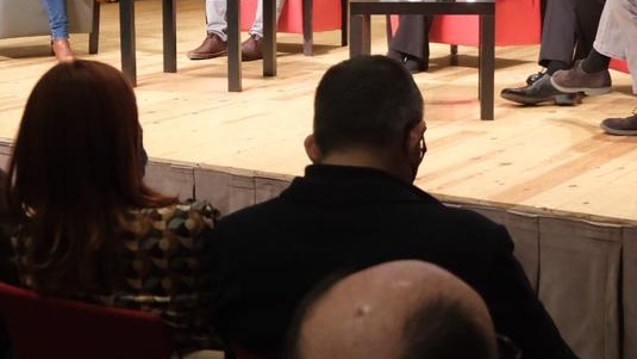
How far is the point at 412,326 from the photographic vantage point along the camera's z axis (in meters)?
1.03

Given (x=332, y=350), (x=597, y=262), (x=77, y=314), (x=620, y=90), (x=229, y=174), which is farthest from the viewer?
(x=620, y=90)

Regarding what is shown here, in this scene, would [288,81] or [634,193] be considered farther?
[288,81]

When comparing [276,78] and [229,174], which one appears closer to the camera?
[229,174]

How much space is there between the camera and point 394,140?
2045mm

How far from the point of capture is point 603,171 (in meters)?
3.93

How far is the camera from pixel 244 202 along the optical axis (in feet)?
12.7

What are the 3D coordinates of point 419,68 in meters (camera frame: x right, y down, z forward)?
(0.45, -0.50, 6.02)

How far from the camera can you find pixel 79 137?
7.05 ft

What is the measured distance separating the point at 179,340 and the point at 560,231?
1492 millimetres

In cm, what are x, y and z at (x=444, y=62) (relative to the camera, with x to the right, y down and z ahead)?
(60, -55, 636)

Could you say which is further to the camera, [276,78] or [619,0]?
[276,78]

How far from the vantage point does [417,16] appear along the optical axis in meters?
5.84

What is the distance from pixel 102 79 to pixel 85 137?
0.11m

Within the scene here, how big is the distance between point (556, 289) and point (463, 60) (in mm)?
3251

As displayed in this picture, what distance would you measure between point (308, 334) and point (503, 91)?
4.27m

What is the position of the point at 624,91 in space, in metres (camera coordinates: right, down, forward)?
(1.26, -0.36, 5.56)

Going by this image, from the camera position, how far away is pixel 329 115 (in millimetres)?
2054

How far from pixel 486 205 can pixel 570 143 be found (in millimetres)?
1061

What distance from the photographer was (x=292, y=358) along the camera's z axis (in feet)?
3.53

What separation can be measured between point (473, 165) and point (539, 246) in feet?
2.24

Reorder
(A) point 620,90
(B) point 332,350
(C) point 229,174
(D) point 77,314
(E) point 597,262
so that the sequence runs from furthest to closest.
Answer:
(A) point 620,90 > (C) point 229,174 > (E) point 597,262 > (D) point 77,314 > (B) point 332,350

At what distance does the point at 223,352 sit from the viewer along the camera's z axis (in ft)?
6.67
